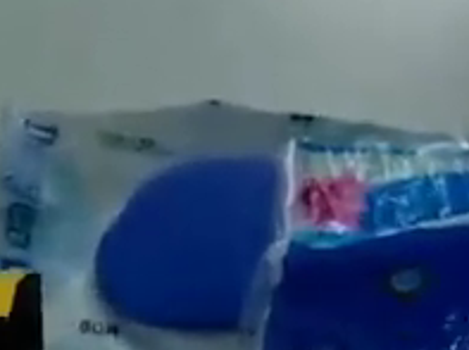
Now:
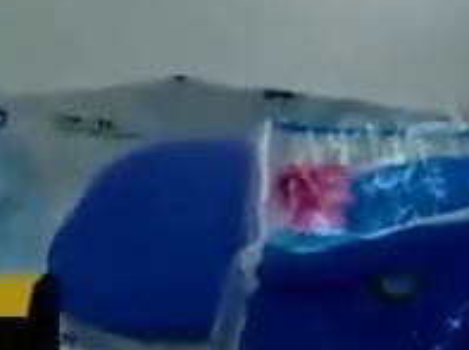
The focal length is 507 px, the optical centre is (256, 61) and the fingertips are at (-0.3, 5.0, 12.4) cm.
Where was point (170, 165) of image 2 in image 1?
[205, 179]
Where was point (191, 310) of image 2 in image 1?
[222, 304]
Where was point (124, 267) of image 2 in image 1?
[163, 267]
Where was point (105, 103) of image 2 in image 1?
[147, 124]
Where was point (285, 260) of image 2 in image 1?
[306, 254]
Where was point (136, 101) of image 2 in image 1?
[175, 122]
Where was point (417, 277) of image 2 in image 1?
[424, 274]
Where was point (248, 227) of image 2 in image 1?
[275, 229]
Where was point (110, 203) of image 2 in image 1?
[151, 211]
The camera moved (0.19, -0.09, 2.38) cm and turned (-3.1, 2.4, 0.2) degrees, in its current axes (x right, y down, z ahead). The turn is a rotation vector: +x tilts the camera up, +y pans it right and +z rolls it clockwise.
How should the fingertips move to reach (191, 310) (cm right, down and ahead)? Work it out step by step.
In image 1: (222, 304)
Lens distortion: large, but it mostly cancels out here
Without the rotation = (222, 304) rotated by (3.1, -2.4, -0.2) degrees = (202, 272)
Parallax in y = 272 - 310 = -38 px
Pixels from centre = 272 - 61 = 211 px
Depth = (focal length * move down - pixels from centre * move ahead) / parallax = (507 * (-0.09) - 211 * 2.38) / (-38) = (-45.63 - 502.18) / (-38) = -547.81 / (-38) = 14.4 cm
Right of the camera: about -2.0 cm
Down from the camera: about 7.8 cm
From the fingertips = (right, down, depth) - fingertips = (-2.0, 7.8, 14.4) - (-0.3, 5.0, 12.4) = (-1.7, 2.8, 2.0) cm
Between the fingers? no
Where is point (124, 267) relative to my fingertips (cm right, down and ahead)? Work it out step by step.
In image 1: (163, 267)
Lens distortion: large, but it mostly cancels out here
Without the rotation = (163, 267) rotated by (3.1, -2.4, -0.2) degrees = (144, 238)
Parallax in y = 238 - 267 = -29 px
Pixels from centre = 238 - 61 = 177 px
Depth = (focal length * move down - pixels from centre * move ahead) / parallax = (507 * (-0.09) - 177 * 2.38) / (-29) = (-45.63 - 421.26) / (-29) = -466.89 / (-29) = 16.1 cm
Right of the camera: about -4.6 cm
Down from the camera: about 7.2 cm
From the fingertips = (right, down, depth) - fingertips = (-4.6, 7.2, 16.1) - (-0.3, 5.0, 12.4) = (-4.3, 2.2, 3.7) cm
Between the fingers? no
